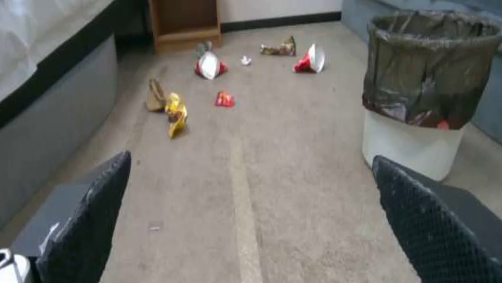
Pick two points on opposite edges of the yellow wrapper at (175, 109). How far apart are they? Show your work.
Real size ≈ 13.2 cm
Opposite edges: (173, 93), (179, 131)
Apparent size = sqrt((179 - 173)^2 + (131 - 93)^2) = 38 px
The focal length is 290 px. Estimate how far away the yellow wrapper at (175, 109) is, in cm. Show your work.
Depth = focal length * real size / apparent size = 290 * 13.2 / 38 = 100.7 cm
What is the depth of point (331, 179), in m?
0.69
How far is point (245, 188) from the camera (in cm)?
69.6
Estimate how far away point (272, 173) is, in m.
0.74
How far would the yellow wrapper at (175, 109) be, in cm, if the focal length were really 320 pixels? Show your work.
Depth = focal length * real size / apparent size = 320 * 13.2 / 38 = 111.2 cm
